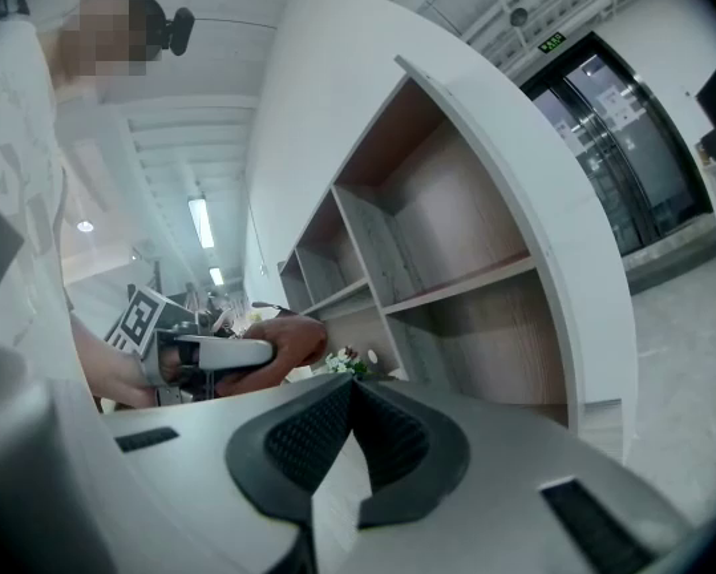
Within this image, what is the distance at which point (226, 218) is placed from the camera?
2.596 meters

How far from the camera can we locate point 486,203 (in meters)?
0.281

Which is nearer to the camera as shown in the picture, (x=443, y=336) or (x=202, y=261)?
(x=443, y=336)

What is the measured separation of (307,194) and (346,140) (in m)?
0.357

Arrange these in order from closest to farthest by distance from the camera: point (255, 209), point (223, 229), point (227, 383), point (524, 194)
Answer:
1. point (227, 383)
2. point (524, 194)
3. point (255, 209)
4. point (223, 229)

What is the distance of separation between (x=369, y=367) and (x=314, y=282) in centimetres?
36.6

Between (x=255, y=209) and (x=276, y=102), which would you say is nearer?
(x=276, y=102)

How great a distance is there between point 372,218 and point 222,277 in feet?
14.135

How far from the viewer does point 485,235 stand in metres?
0.299

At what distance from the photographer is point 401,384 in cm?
9.8

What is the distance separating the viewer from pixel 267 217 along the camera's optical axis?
1464 millimetres

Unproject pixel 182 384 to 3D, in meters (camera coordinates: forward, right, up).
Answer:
(0.165, -0.188, -0.110)

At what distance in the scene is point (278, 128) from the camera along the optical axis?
3.082 ft

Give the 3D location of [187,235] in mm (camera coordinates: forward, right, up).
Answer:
(2531, -2704, 772)

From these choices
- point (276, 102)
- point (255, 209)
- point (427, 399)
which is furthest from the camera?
point (255, 209)

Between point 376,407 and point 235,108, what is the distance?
225.8 cm

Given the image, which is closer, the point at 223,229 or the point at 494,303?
the point at 494,303

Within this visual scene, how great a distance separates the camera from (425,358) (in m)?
0.383

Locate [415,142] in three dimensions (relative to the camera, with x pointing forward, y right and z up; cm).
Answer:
(32.8, 11.4, 28.0)

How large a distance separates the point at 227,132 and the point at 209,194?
95.0cm

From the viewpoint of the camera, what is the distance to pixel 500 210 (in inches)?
10.52

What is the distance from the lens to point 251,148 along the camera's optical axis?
153.3 centimetres

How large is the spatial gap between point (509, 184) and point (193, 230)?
363.7 cm
